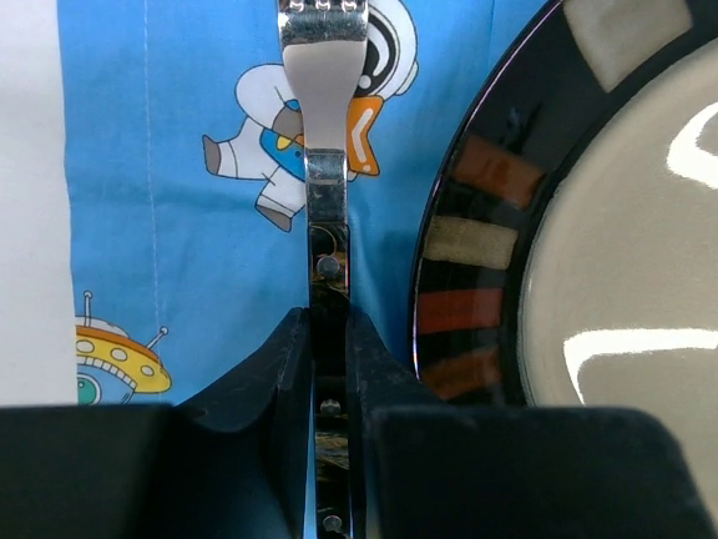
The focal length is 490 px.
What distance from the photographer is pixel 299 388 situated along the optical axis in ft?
0.34

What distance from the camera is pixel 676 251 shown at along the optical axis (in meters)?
0.14

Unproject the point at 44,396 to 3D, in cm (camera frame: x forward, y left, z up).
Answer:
(17.0, 11.2, -4.5)

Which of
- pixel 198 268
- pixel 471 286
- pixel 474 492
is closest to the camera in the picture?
pixel 474 492

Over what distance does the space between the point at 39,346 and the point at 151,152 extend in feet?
0.26

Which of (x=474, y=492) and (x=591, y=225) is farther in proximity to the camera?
(x=591, y=225)

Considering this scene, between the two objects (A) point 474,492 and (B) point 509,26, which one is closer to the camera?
(A) point 474,492

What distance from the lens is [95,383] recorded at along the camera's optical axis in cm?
16.7

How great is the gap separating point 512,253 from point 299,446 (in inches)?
2.96

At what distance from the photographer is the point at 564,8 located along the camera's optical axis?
0.11 m

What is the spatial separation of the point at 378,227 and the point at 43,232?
4.27 inches

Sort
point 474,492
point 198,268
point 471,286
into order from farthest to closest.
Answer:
point 198,268, point 471,286, point 474,492

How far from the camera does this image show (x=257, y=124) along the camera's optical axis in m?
0.14

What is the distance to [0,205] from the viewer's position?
154mm

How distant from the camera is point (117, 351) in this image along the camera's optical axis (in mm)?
164

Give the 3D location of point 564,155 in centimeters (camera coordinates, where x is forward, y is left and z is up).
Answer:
(12.8, -5.4, 3.0)

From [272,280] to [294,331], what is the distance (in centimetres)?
3.5

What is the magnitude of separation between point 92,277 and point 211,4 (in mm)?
93

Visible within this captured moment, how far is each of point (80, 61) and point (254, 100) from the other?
0.177 ft

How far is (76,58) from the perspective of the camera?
0.464 feet

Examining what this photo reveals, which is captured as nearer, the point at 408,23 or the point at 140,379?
the point at 408,23

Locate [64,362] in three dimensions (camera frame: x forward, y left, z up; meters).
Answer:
(0.166, 0.102, -0.032)

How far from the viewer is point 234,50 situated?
5.44 inches
